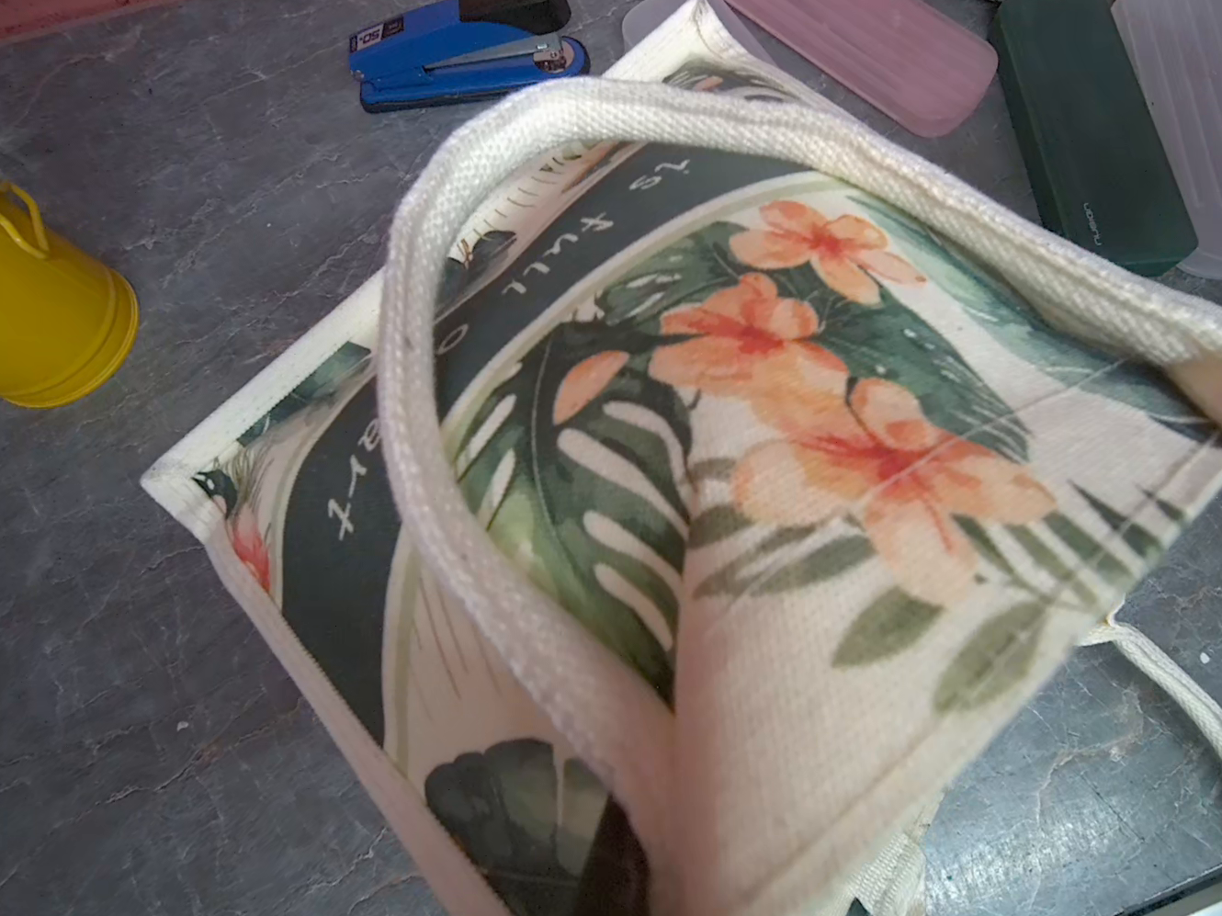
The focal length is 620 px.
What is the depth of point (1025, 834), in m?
0.292
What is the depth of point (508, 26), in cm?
39.2
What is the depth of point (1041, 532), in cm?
8.9
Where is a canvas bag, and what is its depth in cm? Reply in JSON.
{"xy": [668, 409], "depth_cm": 10.8}
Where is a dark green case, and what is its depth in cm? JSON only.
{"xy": [1091, 144], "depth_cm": 38.1}
